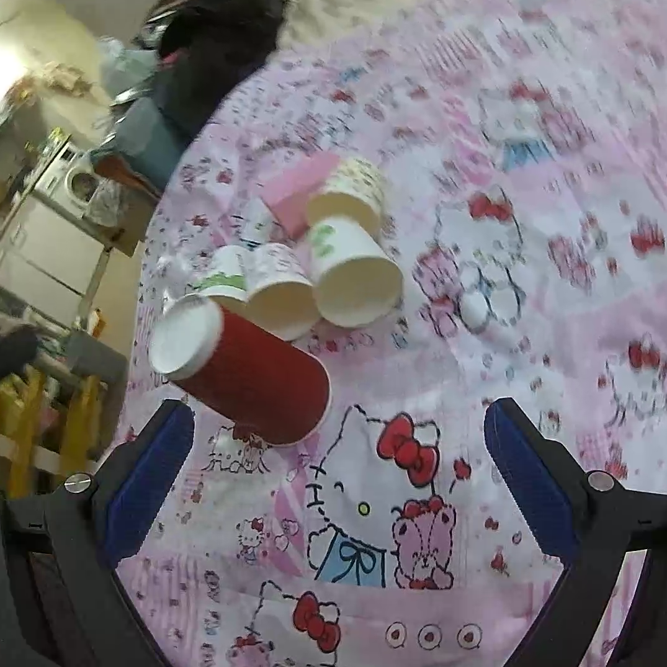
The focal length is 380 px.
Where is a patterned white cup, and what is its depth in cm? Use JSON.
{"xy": [283, 306], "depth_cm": 32.4}
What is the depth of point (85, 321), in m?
2.071
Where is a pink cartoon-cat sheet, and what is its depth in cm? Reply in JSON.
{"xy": [610, 154], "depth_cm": 25.2}
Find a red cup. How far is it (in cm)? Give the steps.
Position in the image: (268, 387)
Edges: (216, 411), (262, 329)
Span in the image = √((262 - 216)² + (411 - 329)²) = 94 px
Physical span ≈ 6.4 cm
Distance from the camera = focal length × physical span / span in the image = 380 × 6.4 / 94 = 25.9 cm
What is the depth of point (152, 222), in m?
0.585
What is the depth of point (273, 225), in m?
0.462
